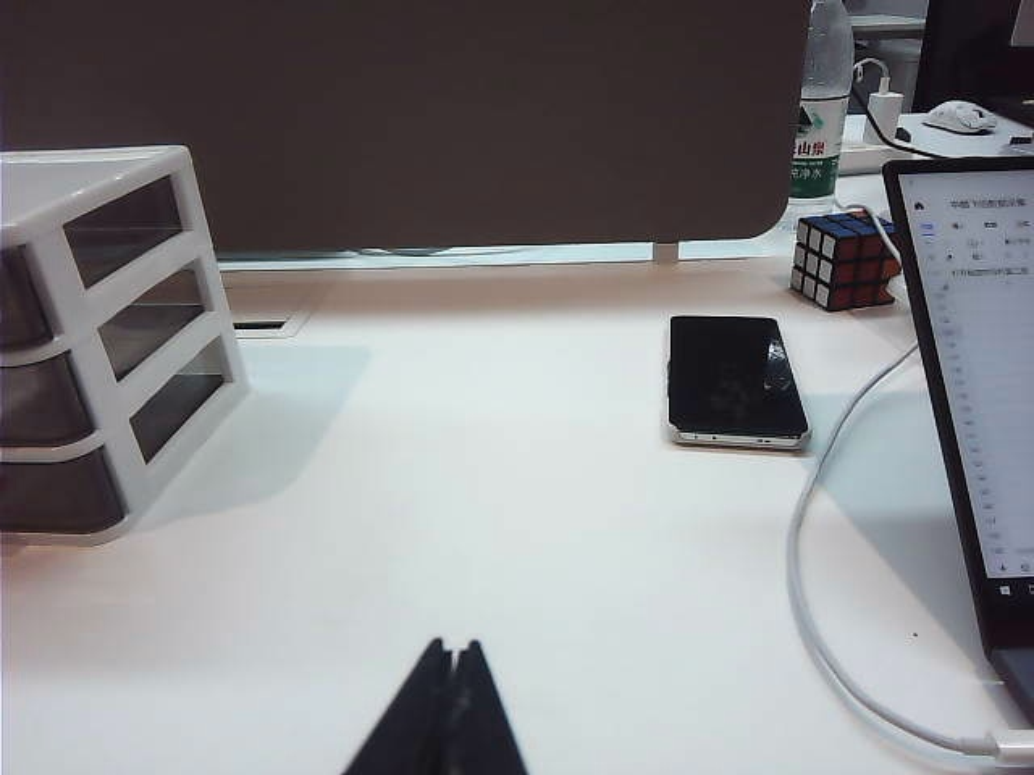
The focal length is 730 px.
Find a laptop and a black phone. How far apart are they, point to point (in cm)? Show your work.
Laptop: pixel (971, 402), depth ≈ 28.1 cm
Black phone: pixel (735, 378), depth ≈ 45.3 cm
Offset in the image plane ≈ 4.2 cm
Depth offset = 45.3 - 28.1 = 17.2 cm
Distance = sqrt(offset in the image plane^2 + depth offset^2) = sqrt(4.2^2 + 17.2^2) = 17.7 cm
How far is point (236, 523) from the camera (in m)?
0.367
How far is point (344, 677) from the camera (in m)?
0.282
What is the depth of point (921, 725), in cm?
25.3
